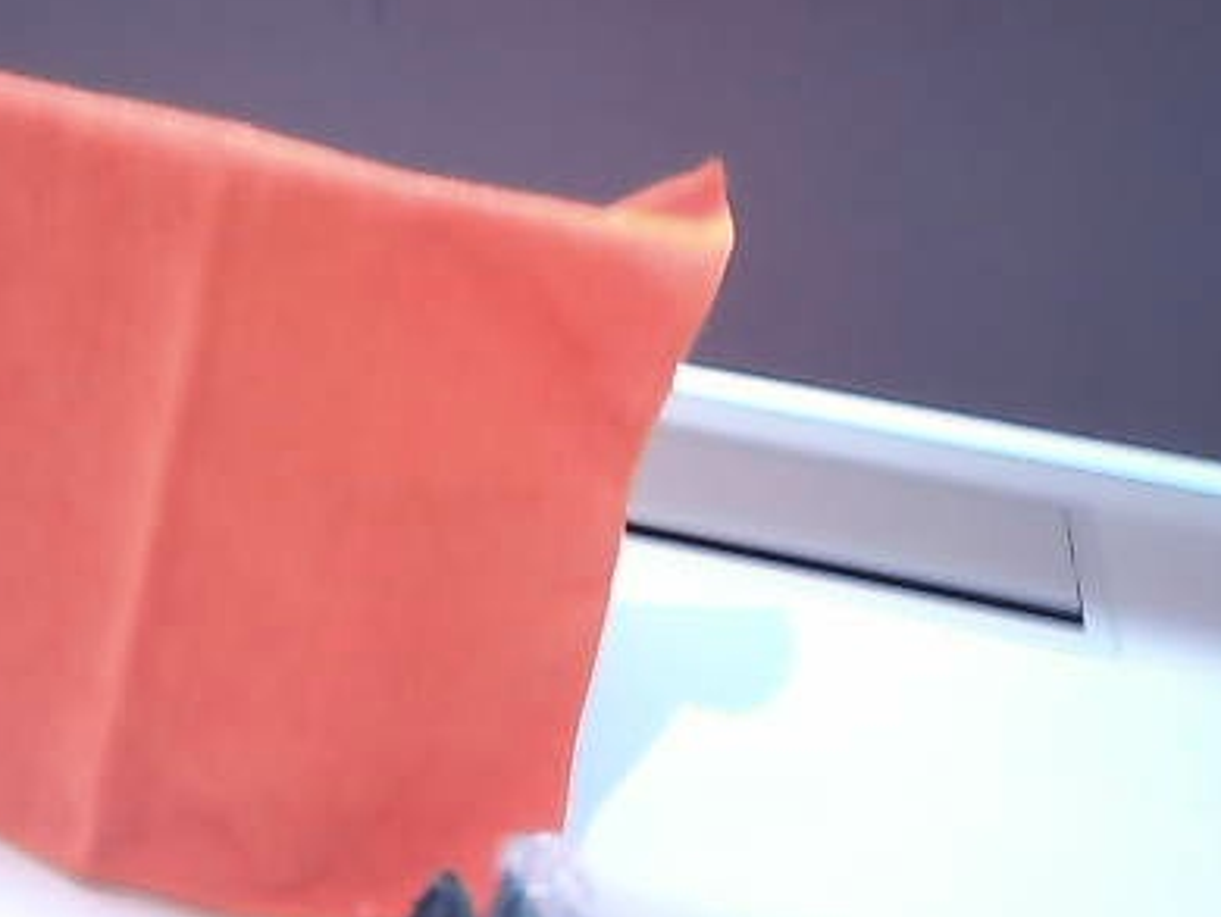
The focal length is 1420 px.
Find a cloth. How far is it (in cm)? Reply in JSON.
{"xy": [198, 492], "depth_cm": 43.1}
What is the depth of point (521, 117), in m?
0.692
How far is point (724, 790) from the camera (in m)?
0.517
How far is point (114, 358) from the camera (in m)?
0.432
